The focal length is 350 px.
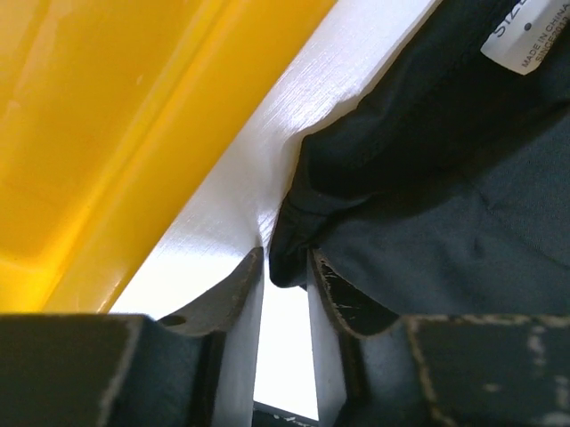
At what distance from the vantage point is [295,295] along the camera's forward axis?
16.8cm

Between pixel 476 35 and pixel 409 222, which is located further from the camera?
pixel 409 222

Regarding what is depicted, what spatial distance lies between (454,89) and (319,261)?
7.6cm

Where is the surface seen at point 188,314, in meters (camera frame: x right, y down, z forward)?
(-0.023, 0.023, 0.081)

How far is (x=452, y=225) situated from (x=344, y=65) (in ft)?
0.256

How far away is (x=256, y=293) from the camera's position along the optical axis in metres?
0.125

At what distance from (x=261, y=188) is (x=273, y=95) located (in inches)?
1.37

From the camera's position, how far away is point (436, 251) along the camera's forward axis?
0.495 feet

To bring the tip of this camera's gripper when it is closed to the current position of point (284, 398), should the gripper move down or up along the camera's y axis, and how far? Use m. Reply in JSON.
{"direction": "down", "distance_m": 0.097}

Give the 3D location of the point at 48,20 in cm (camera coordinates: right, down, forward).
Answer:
(-6.3, -5.1, 9.1)

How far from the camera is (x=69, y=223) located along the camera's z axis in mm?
122

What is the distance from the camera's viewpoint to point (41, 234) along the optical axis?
0.122m

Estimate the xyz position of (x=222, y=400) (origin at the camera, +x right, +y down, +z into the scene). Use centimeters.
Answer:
(-1.3, 3.6, 6.7)

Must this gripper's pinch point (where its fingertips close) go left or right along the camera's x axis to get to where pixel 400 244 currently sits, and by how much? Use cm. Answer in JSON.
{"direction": "right", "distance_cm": 4.9}

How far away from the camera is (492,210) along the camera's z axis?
14.0cm

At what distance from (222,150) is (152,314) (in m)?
0.089

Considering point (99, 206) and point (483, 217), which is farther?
point (483, 217)

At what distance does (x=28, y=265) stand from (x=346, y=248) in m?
0.122

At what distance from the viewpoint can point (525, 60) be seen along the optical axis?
117 mm

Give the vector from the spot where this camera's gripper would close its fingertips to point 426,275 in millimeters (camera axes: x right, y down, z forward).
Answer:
(65, 9, 10)

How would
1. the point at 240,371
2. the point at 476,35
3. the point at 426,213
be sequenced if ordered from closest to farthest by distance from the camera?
the point at 240,371 → the point at 476,35 → the point at 426,213

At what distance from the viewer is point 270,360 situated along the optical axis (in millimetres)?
193

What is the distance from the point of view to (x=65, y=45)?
0.094m

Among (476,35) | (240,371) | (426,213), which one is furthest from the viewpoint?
(426,213)

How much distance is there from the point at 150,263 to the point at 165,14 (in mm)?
94

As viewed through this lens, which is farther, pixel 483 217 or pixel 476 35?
pixel 483 217

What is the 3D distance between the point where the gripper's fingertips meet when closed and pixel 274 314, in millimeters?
39
